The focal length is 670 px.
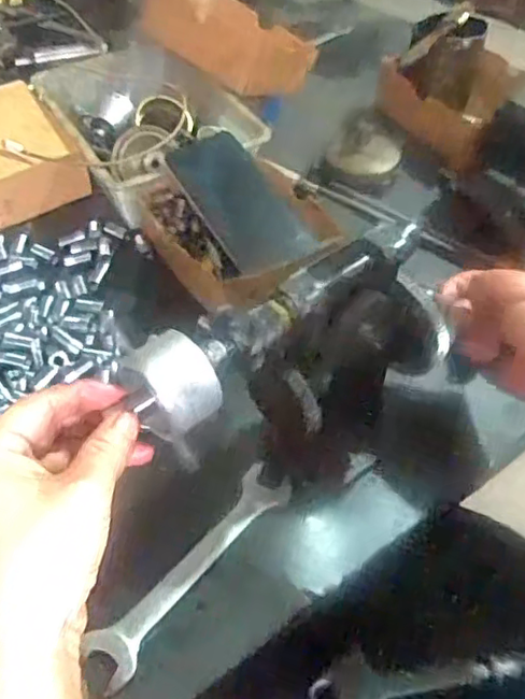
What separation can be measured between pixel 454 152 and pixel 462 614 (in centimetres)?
45.5

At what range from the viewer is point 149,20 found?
2.347 feet

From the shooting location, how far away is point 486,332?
47.4 centimetres

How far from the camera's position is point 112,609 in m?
0.41

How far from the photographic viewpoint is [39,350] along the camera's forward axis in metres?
0.53

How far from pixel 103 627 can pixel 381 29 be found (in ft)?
2.96

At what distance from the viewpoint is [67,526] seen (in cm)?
25.8

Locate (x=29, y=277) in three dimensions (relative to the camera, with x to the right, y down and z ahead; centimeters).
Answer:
(-21.4, -6.6, 59.0)

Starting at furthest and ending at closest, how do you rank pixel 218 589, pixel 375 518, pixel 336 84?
pixel 336 84, pixel 375 518, pixel 218 589

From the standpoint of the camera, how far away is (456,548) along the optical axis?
59.2 cm

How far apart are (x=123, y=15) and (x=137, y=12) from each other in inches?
1.32

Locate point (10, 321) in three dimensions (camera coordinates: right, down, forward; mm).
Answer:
(-211, -24, 535)

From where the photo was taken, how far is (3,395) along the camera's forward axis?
48.4 centimetres

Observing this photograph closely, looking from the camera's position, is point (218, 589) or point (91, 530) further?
point (218, 589)

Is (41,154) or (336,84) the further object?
(336,84)

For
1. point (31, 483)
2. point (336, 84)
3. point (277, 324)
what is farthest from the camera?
point (336, 84)

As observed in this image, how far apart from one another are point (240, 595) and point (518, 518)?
2.613ft

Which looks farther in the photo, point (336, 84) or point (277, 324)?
point (336, 84)

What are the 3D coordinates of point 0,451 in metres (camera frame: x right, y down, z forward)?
(-0.108, 0.041, 0.264)

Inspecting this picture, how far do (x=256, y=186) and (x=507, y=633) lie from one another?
16.73 inches

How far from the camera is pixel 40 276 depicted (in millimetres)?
594

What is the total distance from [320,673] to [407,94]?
0.58 metres

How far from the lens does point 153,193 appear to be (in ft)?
2.04
